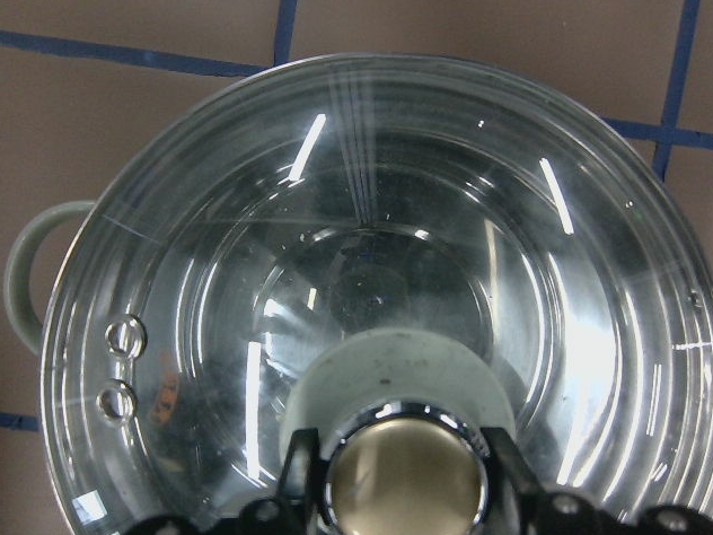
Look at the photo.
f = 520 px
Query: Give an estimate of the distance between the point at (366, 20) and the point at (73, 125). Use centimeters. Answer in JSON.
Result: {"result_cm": 18.7}
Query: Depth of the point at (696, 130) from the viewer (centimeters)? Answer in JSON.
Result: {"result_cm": 31.8}
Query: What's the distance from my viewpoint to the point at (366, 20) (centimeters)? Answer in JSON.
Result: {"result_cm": 31.2}
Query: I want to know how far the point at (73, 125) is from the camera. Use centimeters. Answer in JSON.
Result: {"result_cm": 31.9}
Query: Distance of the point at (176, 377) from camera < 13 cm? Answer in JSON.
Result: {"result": false}
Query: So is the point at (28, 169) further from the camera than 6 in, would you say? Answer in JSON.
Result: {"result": true}
